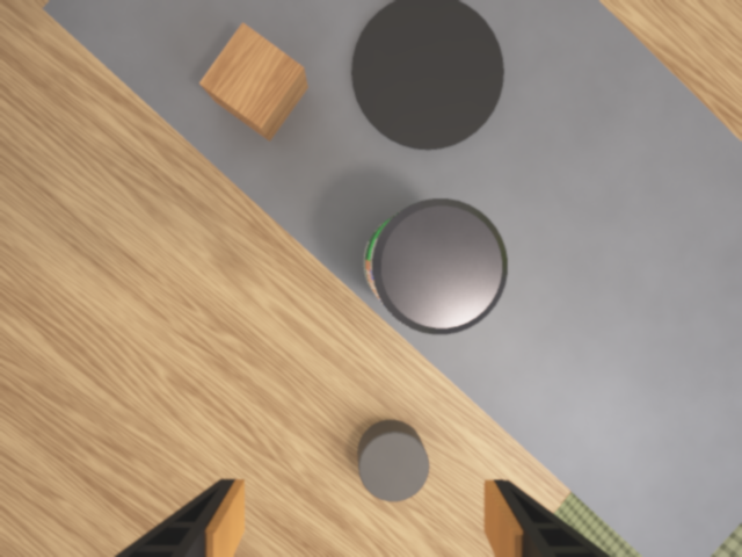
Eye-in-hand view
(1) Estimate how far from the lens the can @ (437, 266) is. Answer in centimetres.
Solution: roughly 28.6 cm
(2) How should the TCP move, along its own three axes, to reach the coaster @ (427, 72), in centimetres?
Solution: right 4.1 cm, up 18.0 cm, forward 26.7 cm
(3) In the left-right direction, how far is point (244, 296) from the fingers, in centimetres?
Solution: left 8.2 cm
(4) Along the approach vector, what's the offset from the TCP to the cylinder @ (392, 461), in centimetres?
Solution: roughly 24.4 cm
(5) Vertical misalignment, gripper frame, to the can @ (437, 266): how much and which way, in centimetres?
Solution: up 5.2 cm
